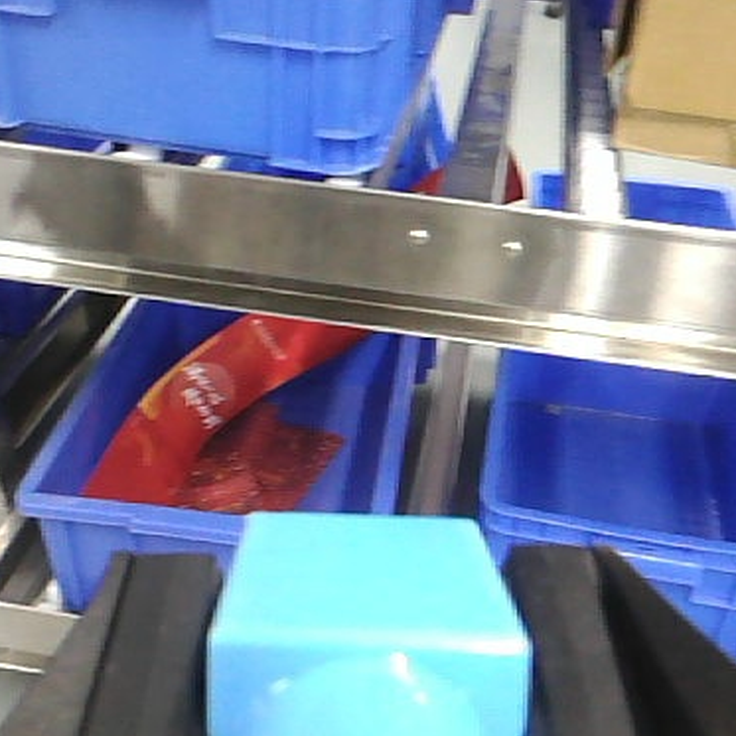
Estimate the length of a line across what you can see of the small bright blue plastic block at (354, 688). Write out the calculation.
Physical size ~ 3.0 cm
Endpoints: (210, 688), (527, 688)
Apparent size = 527 - 210 = 317 px
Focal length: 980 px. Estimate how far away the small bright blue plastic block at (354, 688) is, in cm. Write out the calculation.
Distance = focal length * physical size / apparent size = 980 * 3.0 / 317 = 9.3 cm
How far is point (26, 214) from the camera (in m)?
0.66
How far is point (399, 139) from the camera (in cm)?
68.0
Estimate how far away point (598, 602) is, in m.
0.10
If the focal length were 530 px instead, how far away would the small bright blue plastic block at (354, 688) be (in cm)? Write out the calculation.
Distance = focal length * physical size / apparent size = 530 * 3.0 / 317 = 5.0 cm
